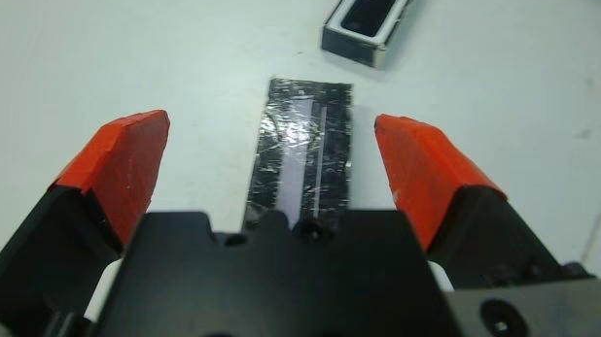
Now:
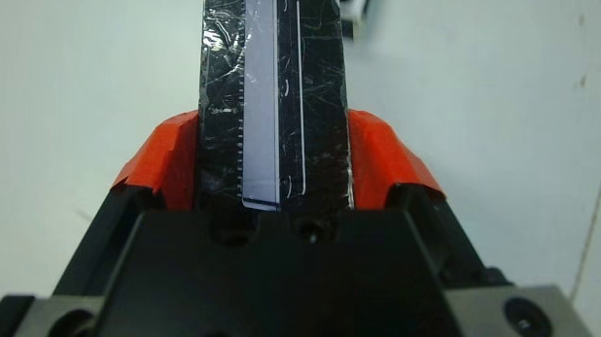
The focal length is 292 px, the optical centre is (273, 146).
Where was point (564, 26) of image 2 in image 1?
[571, 85]
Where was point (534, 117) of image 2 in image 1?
[532, 158]
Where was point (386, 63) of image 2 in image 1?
[400, 89]
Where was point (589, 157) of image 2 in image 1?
[583, 203]
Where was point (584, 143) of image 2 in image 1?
[580, 189]
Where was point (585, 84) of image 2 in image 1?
[586, 138]
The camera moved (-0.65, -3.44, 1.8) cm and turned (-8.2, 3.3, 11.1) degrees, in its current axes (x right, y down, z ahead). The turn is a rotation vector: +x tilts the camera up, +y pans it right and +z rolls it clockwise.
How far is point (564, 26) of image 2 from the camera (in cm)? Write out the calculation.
Same point in image 1: (571, 85)
Lens distortion: too large to triangulate
Depth by eye ≈ 19.9 cm
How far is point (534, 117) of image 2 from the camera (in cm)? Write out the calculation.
Same point in image 1: (532, 158)
Lens distortion: small
With the camera's turn undone = (532, 158) rotated by (8.2, -3.3, -11.1) degrees = (501, 70)
Shift in y = 70 - 117 = -47 px
Pixels from centre = 70 - 146 = -76 px
Depth = (focal length · move down - pixels from centre · move ahead) / shift = (292 · (-3.44) - (-76) · 1.8) / (-47) = (-1004.48 - (-136.8)) / (-47) = -867.68 / (-47) = 18.5 cm
